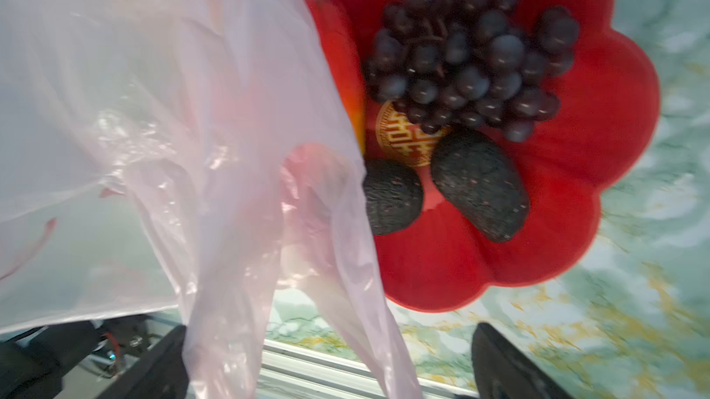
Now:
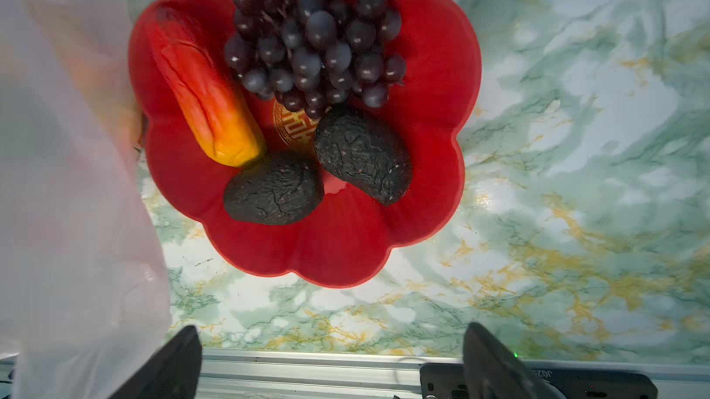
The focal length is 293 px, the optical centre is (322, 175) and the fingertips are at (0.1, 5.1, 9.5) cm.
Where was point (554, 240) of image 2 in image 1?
[640, 308]
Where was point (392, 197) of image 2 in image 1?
[507, 236]
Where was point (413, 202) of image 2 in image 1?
[522, 245]
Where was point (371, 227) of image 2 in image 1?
[467, 259]
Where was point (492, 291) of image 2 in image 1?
[558, 342]
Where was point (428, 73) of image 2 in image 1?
[583, 120]
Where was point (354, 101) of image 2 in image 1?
[486, 129]
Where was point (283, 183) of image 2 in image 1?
[392, 195]
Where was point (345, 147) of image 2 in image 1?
[476, 176]
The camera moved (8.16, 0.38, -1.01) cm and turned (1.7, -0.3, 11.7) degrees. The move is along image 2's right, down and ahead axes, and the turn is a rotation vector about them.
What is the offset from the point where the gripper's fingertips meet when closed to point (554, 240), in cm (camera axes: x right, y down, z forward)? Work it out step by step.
Match in image 1: (640, 308)
Lens distortion: small
Corrected for the turn = (640, 308) rotated by (-1.7, 0.3, -11.7) degrees = (668, 250)
Disparity in x = 668 - 554 = 114 px
Pixels from centre = 668 - 322 = 346 px
Depth = (focal length * move right - pixels from centre * move ahead) / disparity = (293 * 8.16 - 346 * (-1.01)) / 114 = (2390.88 - (-349.46)) / 114 = 2740.34 / 114 = 24.0 cm
Right of the camera ≈ 19.0 cm
Down from the camera ≈ 5.0 cm
Offset = (right, down, depth) - fingertips = (19.0, 5.0, 24.0) - (0.1, 5.1, 9.5) = (18.9, -0.1, 14.5) cm
Between the fingers? no
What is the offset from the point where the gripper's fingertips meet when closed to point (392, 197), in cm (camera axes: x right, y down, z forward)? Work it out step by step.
Match in image 1: (507, 236)
Lens distortion: small
Corrected for the turn = (507, 236) rotated by (-1.7, 0.3, -11.7) degrees = (520, 206)
Disparity in x = 520 - 392 = 128 px
Pixels from centre = 520 - 322 = 198 px
Depth = (focal length * move right - pixels from centre * move ahead) / disparity = (293 * 8.16 - 198 * (-1.01)) / 128 = (2390.88 - (-199.98)) / 128 = 2590.86 / 128 = 20.2 cm
Right of the camera = (x - centre x) * depth / focal length = (392 - 322) * 20.2 / 293 = 4.8 cm
Down from the camera = (y - centre y) * depth / focal length = (197 - 175) * 20.2 / 293 = 1.5 cm
Offset = (right, down, depth) - fingertips = (4.8, 1.5, 20.2) - (0.1, 5.1, 9.5) = (4.7, -3.6, 10.7) cm
Between the fingers? no
